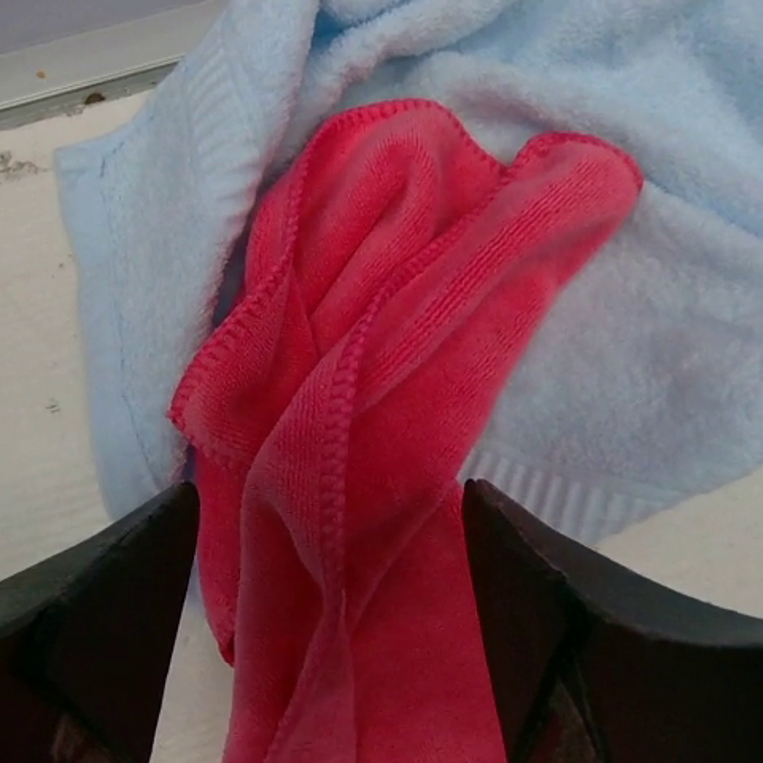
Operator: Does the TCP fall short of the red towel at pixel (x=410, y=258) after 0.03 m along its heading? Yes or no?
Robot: Yes.
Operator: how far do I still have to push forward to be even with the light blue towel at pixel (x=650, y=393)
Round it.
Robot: 4 cm.
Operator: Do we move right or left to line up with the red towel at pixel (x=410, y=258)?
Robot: Right.
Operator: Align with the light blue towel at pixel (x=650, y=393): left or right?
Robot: Right.
